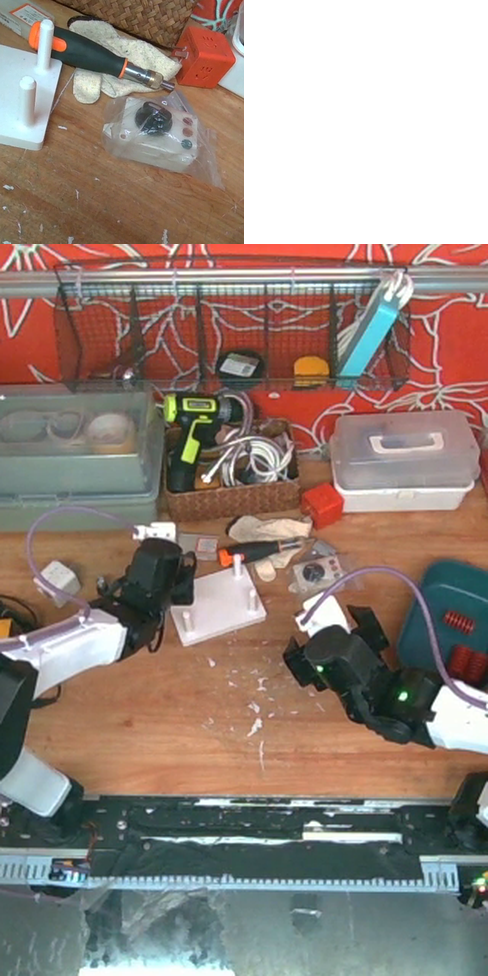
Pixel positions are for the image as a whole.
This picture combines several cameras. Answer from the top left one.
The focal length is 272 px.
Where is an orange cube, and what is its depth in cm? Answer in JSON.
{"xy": [204, 56], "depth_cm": 34.6}
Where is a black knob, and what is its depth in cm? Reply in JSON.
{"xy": [155, 132], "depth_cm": 26.8}
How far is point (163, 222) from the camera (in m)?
0.271
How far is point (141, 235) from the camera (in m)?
0.257
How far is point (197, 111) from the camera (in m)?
0.372
